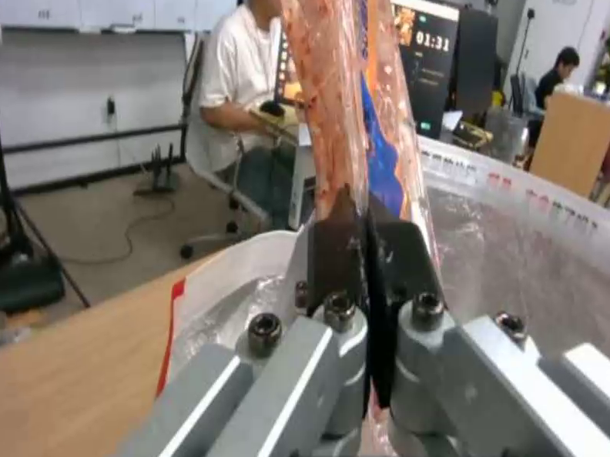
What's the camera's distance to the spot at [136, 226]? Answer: 2.400 m
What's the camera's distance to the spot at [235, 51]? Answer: 1.786 m
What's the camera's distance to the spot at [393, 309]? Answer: 0.099 m
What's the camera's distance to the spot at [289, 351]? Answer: 0.082 m
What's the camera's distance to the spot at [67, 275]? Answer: 1.930 m
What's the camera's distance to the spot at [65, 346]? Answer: 0.553 m
